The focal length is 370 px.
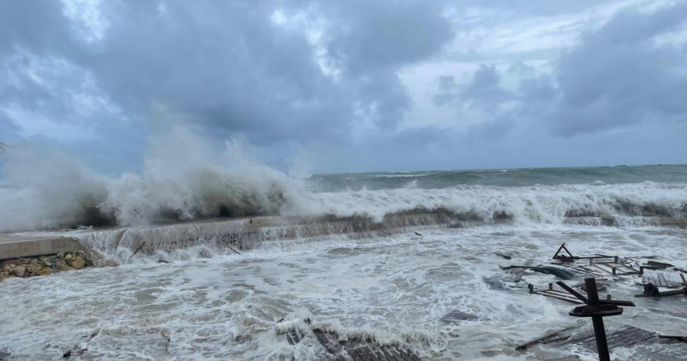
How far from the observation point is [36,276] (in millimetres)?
8219

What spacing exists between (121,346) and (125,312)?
4.47ft

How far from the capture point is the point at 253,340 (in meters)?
4.86

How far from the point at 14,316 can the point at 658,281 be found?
11.2m

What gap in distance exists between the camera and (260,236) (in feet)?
39.3

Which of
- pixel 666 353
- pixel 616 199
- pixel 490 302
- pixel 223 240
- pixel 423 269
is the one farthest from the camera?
pixel 616 199

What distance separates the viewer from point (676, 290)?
629 centimetres

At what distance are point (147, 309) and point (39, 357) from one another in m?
1.70

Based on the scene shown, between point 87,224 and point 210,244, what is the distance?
192 inches

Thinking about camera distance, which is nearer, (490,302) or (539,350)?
(539,350)

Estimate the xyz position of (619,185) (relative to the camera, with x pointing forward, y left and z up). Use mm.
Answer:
(24297, -18159, -320)

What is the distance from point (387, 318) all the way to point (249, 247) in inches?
273

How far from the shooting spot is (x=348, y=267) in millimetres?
8914

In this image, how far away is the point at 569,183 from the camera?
96.7ft

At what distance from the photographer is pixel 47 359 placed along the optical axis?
4.37m

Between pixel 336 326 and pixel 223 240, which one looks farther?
pixel 223 240

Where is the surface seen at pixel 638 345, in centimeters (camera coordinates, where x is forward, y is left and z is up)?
(446, -356, -199)

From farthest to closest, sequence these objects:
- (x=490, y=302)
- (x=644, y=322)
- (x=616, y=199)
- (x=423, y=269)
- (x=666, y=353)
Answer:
(x=616, y=199) > (x=423, y=269) > (x=490, y=302) > (x=644, y=322) > (x=666, y=353)

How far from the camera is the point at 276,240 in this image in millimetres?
12016

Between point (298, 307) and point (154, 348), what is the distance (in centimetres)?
220

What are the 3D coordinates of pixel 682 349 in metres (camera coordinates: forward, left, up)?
(4.35, -3.98, -1.98)

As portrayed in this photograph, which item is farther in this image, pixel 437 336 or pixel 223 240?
pixel 223 240

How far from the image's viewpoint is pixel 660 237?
12.3 metres
